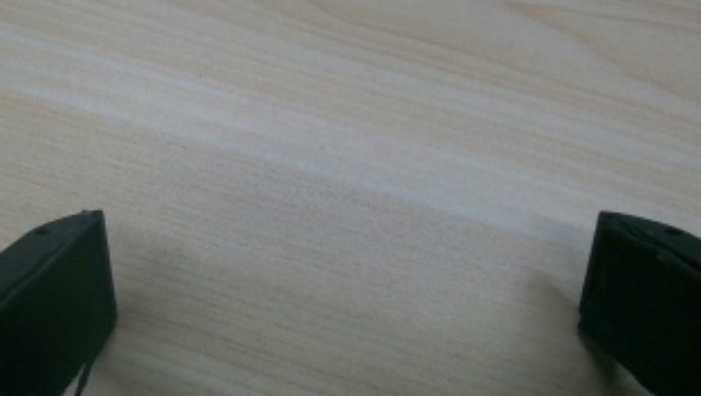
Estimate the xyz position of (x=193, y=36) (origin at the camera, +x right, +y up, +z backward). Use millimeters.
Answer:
(-43, 44, -128)

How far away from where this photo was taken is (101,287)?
7.5cm

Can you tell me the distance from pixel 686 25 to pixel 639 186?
0.059 m

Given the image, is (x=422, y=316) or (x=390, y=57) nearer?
(x=422, y=316)

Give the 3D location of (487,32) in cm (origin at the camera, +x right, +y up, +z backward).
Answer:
(3.7, 4.6, -13.7)

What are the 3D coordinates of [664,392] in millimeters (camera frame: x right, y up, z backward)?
(45, -28, -75)

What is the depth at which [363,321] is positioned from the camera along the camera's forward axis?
3.87 inches

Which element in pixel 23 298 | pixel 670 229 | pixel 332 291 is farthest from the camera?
pixel 332 291

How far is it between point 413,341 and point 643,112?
8.4 centimetres

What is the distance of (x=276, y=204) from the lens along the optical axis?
108 millimetres

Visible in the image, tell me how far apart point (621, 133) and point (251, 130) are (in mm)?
90

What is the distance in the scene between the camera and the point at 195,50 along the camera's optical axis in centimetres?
12.6

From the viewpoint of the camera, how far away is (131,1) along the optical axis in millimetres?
133

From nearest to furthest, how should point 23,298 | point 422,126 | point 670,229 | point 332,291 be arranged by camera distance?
point 23,298 < point 670,229 < point 332,291 < point 422,126

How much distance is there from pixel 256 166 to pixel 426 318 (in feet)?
0.165

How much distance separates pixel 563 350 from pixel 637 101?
69 millimetres

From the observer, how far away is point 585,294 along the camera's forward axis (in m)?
0.090

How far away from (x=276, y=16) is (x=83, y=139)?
0.061 meters

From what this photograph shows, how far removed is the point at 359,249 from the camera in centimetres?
10.5

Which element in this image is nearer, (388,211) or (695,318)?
(695,318)

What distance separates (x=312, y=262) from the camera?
103mm

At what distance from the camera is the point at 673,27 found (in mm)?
143

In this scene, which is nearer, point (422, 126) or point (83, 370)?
point (83, 370)
